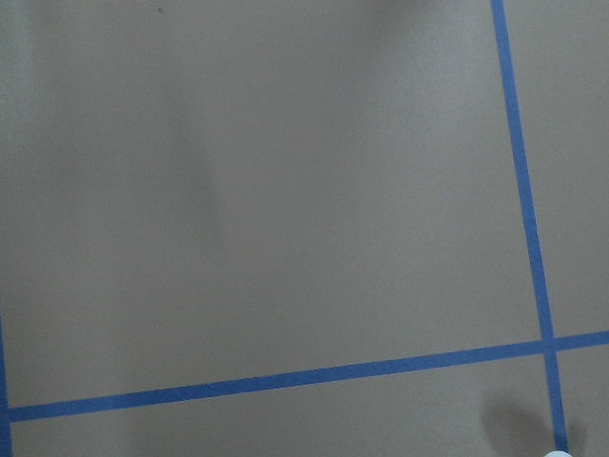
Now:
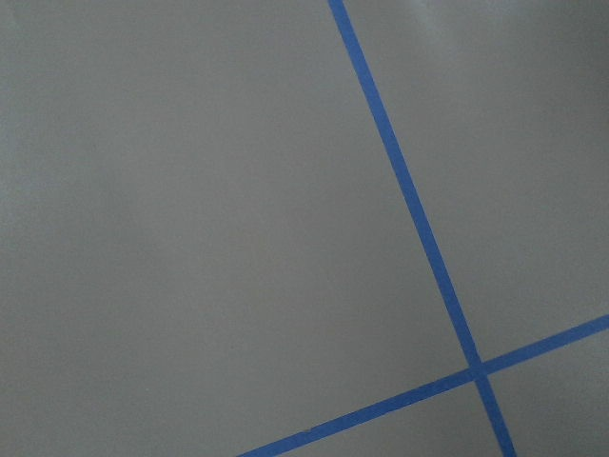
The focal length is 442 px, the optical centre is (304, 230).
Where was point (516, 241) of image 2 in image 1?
[91, 292]
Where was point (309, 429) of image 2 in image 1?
out of view
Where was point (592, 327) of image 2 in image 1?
[143, 401]
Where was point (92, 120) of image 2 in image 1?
out of view
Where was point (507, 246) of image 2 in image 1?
[80, 295]
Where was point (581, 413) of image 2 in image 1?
out of view
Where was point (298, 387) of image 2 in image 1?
out of view
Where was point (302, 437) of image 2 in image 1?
out of view
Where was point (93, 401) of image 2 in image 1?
out of view
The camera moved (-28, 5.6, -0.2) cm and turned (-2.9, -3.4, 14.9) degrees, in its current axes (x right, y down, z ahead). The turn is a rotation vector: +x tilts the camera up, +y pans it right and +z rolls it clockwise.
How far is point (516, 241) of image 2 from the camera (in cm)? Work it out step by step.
Match in image 1: (91, 292)
Lens distortion: small
Corrected for the turn = (91, 292) rotated by (2.9, 3.4, -14.9) degrees = (143, 316)
Parallax in x = 143 - 516 = -373 px
Pixels from centre = 143 - 304 = -161 px
Depth = (focal length * move right - pixels from centre * move ahead) / parallax = (442 * (-28) - (-161) * (-0.2)) / (-373) = (-12376 - 32.2) / (-373) = -12408.2 / (-373) = 33.3 cm
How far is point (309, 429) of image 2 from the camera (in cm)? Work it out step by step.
Match in image 1: out of view, so can't triangulate
Depth: about 33.2 cm
